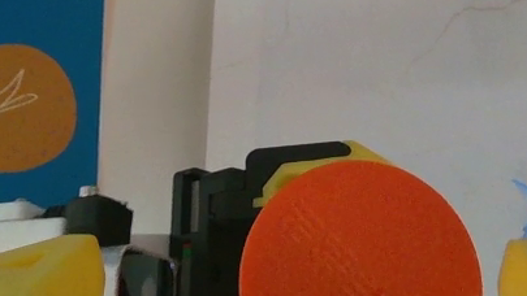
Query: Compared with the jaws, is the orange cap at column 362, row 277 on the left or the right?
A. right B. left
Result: A
